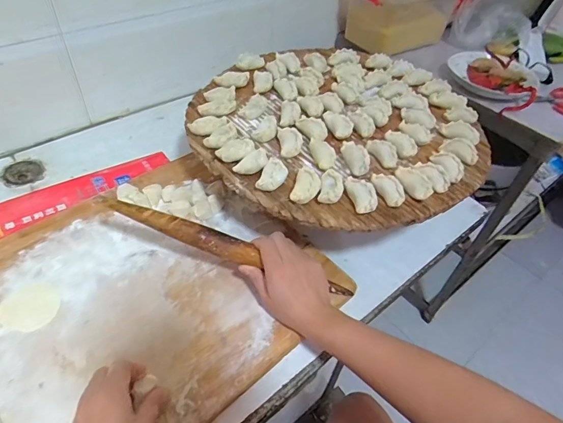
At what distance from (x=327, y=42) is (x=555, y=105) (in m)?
0.63

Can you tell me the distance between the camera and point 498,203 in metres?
1.02

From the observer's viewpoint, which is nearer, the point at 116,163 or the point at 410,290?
the point at 116,163

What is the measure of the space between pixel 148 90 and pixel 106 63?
0.10m

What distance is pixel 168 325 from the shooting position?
0.47m

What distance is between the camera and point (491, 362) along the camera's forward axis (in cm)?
137.2

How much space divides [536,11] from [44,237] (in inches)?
60.89

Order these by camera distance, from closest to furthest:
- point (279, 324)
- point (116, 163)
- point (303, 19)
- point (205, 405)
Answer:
point (205, 405), point (279, 324), point (116, 163), point (303, 19)

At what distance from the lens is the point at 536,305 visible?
140.1cm

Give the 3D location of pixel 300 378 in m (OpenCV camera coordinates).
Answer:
(0.023, 0.200, 0.470)

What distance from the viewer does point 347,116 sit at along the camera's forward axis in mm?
598

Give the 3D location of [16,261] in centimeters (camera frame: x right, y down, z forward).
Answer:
(-34.4, 6.5, 50.8)

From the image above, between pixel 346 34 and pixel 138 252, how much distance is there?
817mm

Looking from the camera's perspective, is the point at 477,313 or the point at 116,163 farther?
the point at 477,313

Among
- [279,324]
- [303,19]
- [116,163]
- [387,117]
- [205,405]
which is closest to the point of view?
[205,405]

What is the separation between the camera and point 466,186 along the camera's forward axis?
536 mm

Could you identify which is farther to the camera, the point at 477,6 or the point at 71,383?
the point at 477,6

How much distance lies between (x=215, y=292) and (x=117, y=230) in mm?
176

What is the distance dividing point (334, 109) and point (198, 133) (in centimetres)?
21.8

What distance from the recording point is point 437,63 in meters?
1.02

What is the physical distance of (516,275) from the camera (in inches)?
55.90

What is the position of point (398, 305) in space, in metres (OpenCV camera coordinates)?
(0.396, 0.317, 1.321)

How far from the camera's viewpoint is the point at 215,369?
437 millimetres
